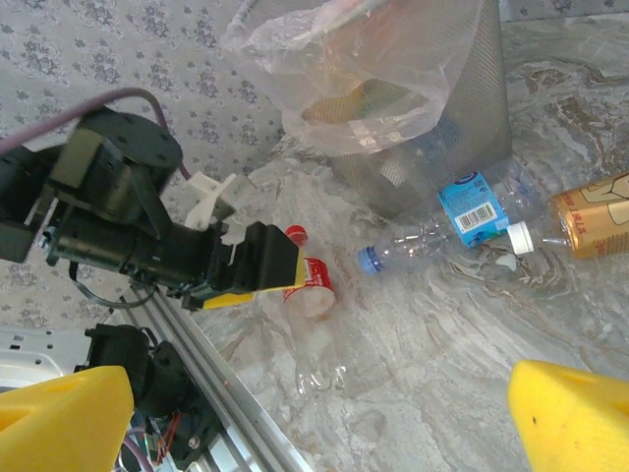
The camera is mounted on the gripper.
* **the bottle at pixel (479,210) horizontal side vs hand:** right
* **end effector to the bottle at pixel (479,210) axial:** 0.285 m
